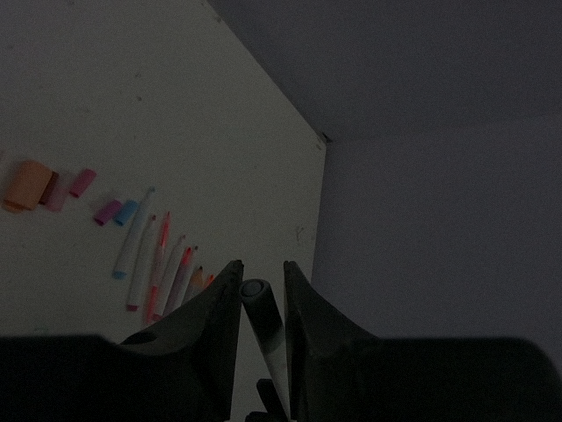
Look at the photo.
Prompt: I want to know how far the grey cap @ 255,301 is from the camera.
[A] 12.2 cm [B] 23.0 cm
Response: A

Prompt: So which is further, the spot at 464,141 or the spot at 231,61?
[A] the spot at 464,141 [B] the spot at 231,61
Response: A

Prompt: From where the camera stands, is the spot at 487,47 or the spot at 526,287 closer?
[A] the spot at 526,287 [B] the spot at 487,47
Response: B

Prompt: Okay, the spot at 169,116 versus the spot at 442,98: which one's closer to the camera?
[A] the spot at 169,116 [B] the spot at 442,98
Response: A

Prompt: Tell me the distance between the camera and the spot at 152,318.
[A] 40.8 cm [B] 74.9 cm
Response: A

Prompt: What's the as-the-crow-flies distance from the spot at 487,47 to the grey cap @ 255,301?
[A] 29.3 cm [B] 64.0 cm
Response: B

